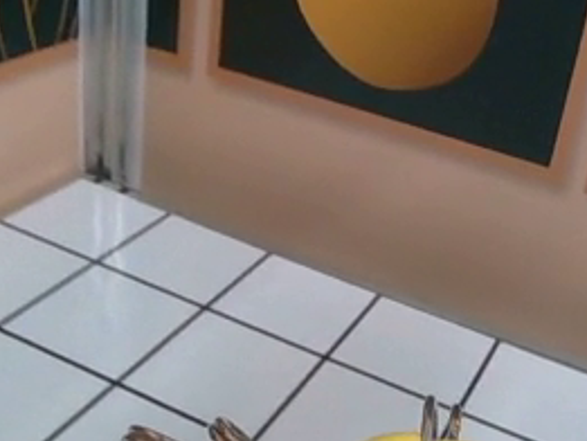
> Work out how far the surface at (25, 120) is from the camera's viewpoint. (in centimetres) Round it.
79
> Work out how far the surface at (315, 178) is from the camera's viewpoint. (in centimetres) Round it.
80
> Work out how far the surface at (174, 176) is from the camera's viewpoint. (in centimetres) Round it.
88
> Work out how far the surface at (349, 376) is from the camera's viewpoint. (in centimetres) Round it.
62
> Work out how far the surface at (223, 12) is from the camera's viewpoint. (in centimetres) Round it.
78
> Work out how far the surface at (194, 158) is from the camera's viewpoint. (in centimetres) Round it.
86
